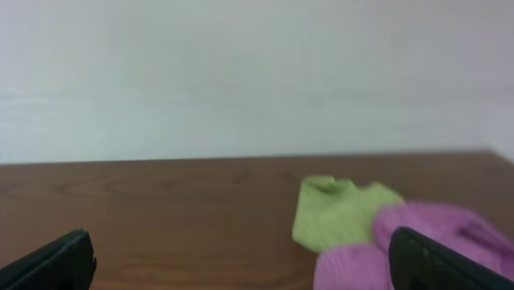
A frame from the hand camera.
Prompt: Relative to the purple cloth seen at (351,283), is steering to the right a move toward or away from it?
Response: Toward

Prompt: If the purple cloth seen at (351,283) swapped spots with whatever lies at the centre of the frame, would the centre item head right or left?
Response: Right

